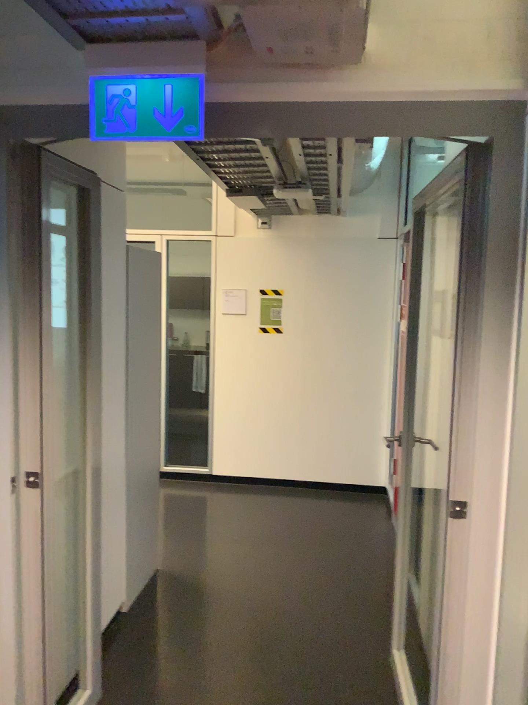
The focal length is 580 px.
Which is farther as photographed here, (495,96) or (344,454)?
(344,454)

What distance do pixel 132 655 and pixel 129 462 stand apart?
0.91m

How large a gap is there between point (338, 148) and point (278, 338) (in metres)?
2.20

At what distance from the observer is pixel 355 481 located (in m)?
4.90

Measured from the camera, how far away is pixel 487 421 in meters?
1.57

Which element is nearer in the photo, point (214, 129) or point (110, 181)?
point (214, 129)

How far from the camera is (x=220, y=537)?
13.0ft

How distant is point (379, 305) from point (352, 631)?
2656 mm

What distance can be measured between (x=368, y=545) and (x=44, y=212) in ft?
9.88

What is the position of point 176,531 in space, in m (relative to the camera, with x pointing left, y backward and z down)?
(0.60, -4.04, 1.29)

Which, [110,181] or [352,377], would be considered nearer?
[110,181]

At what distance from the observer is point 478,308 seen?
63.0 inches

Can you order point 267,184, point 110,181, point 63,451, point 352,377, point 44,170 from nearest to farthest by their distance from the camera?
1. point 44,170
2. point 63,451
3. point 110,181
4. point 267,184
5. point 352,377

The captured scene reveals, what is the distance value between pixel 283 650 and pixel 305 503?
1.94m

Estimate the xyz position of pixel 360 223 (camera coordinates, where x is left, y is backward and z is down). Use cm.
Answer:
(-80, -478, -99)

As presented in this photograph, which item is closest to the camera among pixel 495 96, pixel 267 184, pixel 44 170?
pixel 495 96

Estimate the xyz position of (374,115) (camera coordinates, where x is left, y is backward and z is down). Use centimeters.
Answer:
(-29, -155, -61)

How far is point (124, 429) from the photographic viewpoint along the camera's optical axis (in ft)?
9.82

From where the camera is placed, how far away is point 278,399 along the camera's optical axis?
4.98 metres

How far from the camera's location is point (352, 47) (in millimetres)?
1403

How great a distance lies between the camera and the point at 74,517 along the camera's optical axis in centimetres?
228

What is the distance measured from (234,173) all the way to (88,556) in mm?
2057

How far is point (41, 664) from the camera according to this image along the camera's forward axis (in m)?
1.92
